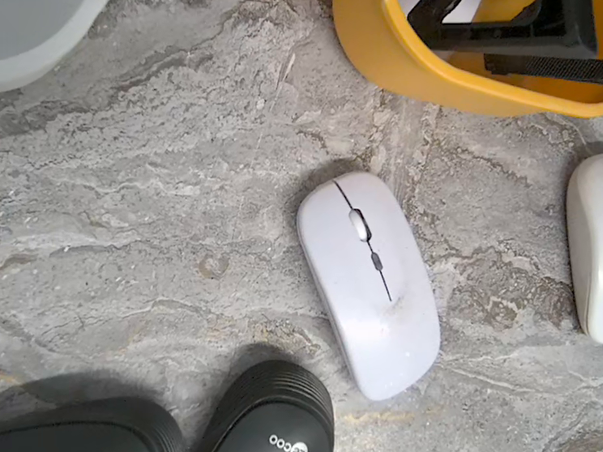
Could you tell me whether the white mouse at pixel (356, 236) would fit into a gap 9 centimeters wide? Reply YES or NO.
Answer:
YES.
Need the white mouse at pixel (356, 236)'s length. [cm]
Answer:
I'd guess 10.6 centimeters.
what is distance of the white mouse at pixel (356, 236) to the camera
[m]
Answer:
Depth: 0.263 meters.
